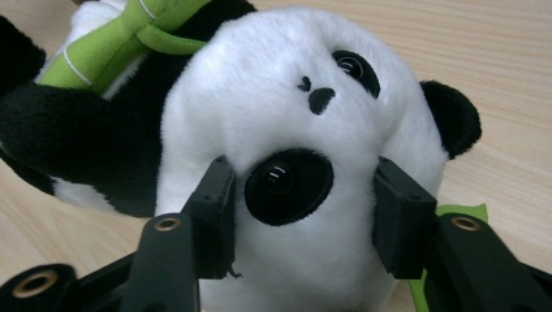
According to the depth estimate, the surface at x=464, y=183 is 6.4 inches from the camera.
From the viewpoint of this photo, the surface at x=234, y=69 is 3.2 inches away.
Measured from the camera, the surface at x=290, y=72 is 3.1 inches away.
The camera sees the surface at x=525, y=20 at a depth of 8.6 inches.
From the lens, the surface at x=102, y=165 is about 4.4 inches away.
